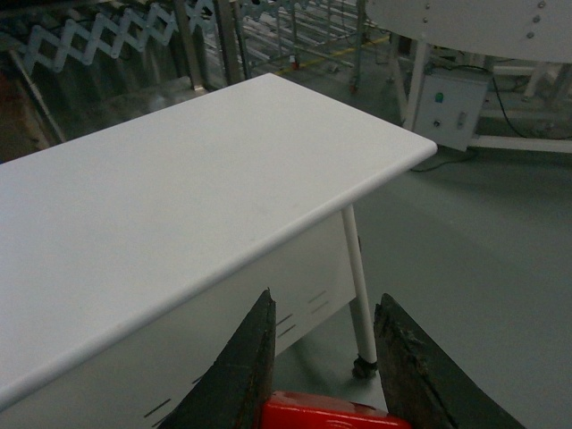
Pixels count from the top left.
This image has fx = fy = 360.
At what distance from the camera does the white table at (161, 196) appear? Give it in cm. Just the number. 54.4
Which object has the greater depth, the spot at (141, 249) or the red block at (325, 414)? spot at (141, 249)
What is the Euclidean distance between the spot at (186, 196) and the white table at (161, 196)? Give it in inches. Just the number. 1.6
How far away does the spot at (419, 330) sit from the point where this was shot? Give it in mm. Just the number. 83
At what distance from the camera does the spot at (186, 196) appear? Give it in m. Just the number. 0.538
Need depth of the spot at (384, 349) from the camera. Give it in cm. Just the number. 9.0
